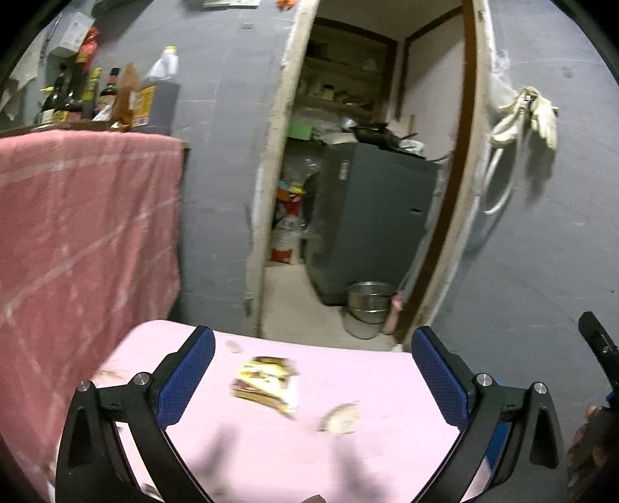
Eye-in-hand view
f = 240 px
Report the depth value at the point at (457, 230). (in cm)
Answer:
77.7 cm, roughly.
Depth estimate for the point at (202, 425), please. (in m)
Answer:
Depth: 0.171 m.
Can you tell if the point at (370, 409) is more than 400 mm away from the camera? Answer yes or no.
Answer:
no
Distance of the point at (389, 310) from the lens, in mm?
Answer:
Roughly 1053 mm from the viewpoint.
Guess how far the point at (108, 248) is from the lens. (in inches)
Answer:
Roughly 9.5 in.
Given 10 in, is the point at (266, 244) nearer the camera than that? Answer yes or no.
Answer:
no
